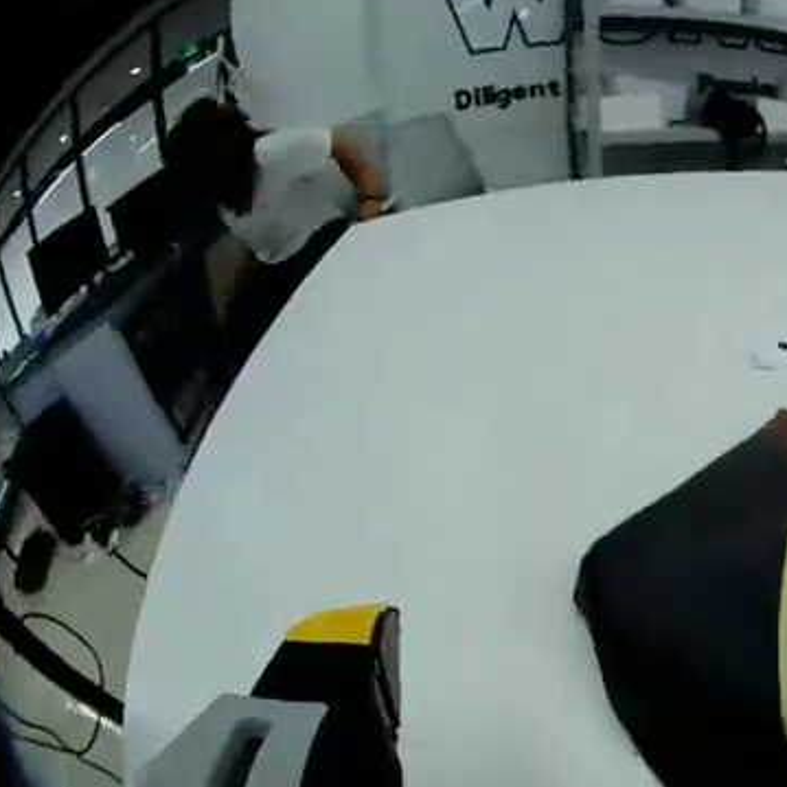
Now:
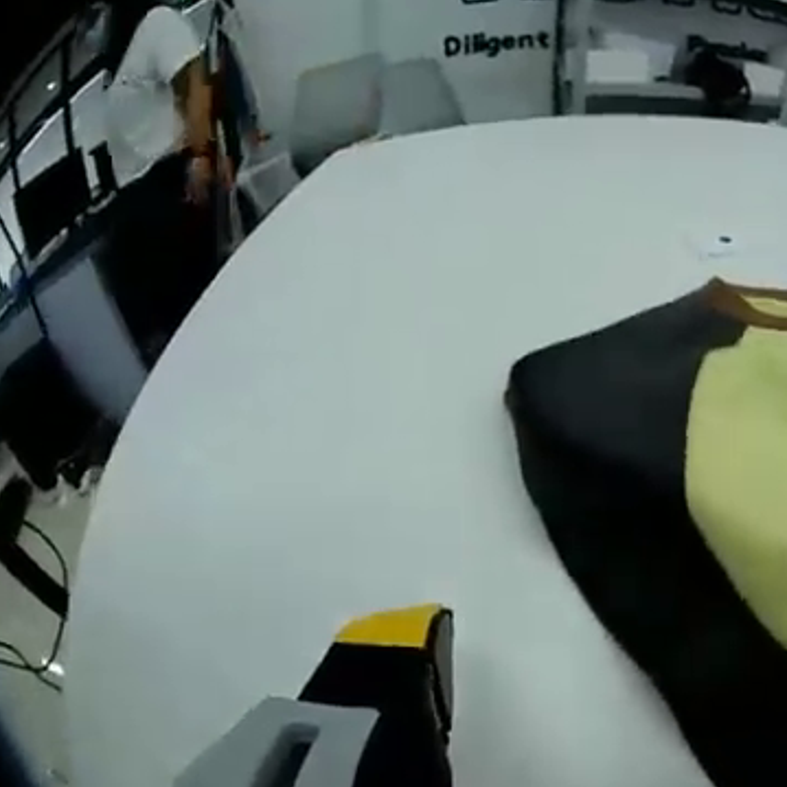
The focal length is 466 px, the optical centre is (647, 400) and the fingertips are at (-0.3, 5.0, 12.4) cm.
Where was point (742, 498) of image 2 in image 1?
out of view
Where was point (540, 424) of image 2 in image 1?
[622, 640]
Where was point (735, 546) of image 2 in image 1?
out of view
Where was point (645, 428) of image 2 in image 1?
[732, 624]
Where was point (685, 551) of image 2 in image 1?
out of view
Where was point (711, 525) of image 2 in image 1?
out of view
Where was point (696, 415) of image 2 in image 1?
[783, 603]
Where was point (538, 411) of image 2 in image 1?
[617, 620]
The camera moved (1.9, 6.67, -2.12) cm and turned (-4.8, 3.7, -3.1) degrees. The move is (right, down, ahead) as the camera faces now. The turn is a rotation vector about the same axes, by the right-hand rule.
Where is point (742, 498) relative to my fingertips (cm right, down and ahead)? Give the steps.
In image 1: out of view, so can't triangulate
Estimated depth: about 17.2 cm
Right of the camera: about 3.6 cm
Down from the camera: about 3.8 cm
From the fingertips = (right, down, depth) - fingertips = (3.6, 3.8, 17.2) - (-0.3, 5.0, 12.4) = (3.9, -1.2, 4.8) cm
Would the fingertips close on that exact spot? no
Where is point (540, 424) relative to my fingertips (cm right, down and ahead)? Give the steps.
In image 1: (622, 640)
Lens distortion: too large to triangulate
Estimated depth: about 18.1 cm
Right of the camera: about -4.3 cm
Down from the camera: about 1.0 cm
From the fingertips = (right, down, depth) - fingertips = (-4.3, 1.0, 18.1) - (-0.3, 5.0, 12.4) = (-4.0, -4.0, 5.7) cm
Would the fingertips close on that exact spot? no
